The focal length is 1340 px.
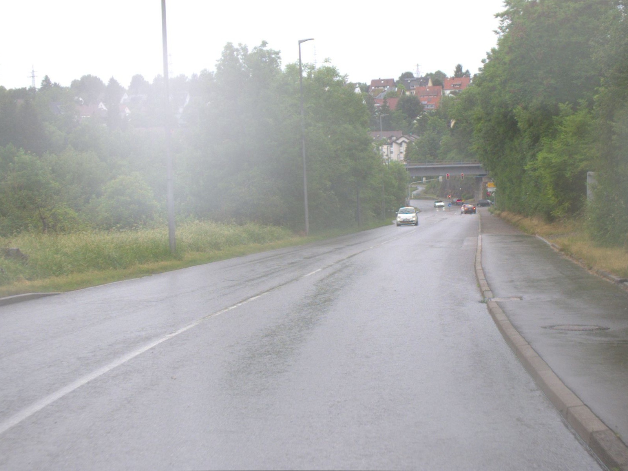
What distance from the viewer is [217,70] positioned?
6927 centimetres

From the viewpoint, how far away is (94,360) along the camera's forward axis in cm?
1333

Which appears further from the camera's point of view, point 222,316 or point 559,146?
point 559,146

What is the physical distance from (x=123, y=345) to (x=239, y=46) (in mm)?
54374

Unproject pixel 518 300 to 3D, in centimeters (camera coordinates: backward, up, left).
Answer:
(-2065, -99, -312)

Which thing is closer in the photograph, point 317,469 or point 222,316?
point 317,469

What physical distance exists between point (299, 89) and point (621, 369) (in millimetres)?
57562

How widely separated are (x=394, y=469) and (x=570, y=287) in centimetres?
1522

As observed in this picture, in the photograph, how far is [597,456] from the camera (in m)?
8.28

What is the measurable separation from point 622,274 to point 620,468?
18212 millimetres

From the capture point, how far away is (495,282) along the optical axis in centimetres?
2424

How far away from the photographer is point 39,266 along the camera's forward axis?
88.8ft

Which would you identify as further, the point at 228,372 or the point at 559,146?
the point at 559,146

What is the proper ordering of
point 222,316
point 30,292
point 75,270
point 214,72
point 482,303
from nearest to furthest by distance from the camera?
point 222,316 < point 482,303 < point 30,292 < point 75,270 < point 214,72

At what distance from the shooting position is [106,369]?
12714mm

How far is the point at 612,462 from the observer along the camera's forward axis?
304 inches

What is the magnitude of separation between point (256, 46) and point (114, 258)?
3910 cm

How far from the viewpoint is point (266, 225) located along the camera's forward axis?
56165 mm

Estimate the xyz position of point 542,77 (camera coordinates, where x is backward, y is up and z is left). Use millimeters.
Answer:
(-58522, 6801, -9911)

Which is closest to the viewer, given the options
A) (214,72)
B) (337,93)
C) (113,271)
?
(113,271)

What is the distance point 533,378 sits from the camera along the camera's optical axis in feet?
39.0

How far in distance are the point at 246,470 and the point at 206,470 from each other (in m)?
0.25

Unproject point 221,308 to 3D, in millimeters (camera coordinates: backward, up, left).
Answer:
(-20201, -1086, 1384)
